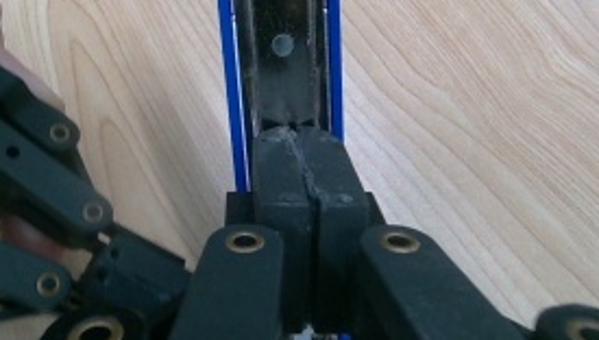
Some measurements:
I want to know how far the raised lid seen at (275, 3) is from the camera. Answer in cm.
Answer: 9.5 cm or so.
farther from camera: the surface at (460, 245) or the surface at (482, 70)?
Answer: I think the surface at (482, 70).
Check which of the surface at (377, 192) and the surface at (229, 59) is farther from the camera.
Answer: That would be the surface at (377, 192).
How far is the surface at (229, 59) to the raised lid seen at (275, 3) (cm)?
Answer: 1.5 cm or so.
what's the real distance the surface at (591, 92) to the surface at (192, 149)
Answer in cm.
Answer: About 16.4 cm.
